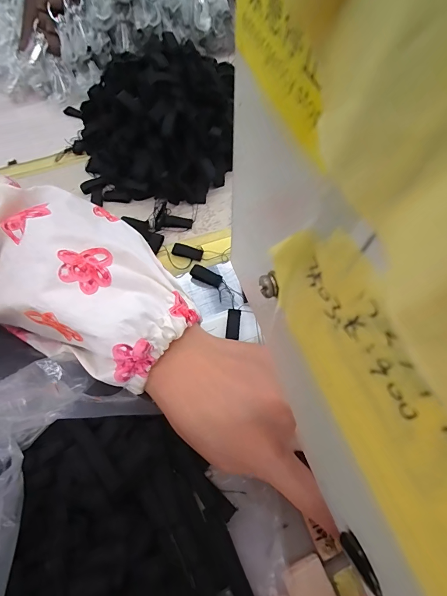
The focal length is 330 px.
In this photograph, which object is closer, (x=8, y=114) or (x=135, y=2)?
(x=135, y=2)

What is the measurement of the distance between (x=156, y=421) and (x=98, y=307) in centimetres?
7.7

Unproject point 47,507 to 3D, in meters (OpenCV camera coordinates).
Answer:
(-0.092, 0.110, 0.171)

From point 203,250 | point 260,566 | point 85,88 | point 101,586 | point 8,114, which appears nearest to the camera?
point 101,586

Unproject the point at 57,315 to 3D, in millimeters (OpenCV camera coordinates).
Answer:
(-87, 9, 172)

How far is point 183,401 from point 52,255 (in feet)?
0.35

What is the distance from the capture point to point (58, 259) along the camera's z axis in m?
0.18

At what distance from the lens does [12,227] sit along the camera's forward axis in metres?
0.20

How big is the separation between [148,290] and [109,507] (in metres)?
0.12

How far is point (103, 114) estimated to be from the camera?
1.100 ft

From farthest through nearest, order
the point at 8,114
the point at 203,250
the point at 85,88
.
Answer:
1. the point at 8,114
2. the point at 85,88
3. the point at 203,250

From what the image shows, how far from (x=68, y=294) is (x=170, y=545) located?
14.5 cm

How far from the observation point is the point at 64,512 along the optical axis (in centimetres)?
16.9

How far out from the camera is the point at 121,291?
0.612 ft

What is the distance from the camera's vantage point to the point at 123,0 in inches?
13.91

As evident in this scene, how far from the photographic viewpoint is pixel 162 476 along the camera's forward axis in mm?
188

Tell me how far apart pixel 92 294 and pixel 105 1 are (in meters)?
0.35

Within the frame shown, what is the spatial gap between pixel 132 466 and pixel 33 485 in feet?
0.17

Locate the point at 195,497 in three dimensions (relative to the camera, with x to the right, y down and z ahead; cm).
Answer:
(-1.6, 11.6, 19.1)

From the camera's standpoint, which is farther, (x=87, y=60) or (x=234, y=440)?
(x=87, y=60)

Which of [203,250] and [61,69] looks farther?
[61,69]

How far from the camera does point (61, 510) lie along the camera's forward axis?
0.17 metres

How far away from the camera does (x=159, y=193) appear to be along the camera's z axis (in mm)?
308
